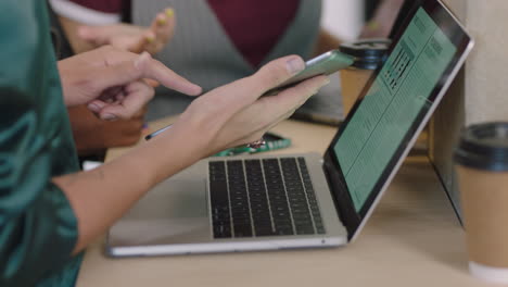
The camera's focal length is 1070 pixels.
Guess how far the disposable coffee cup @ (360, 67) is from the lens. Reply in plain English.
The estimated depth of the disposable coffee cup @ (360, 67) from the camera is 4.7ft.
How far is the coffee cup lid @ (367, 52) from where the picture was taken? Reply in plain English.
The scene depth at the coffee cup lid @ (367, 52) is 4.6ft.
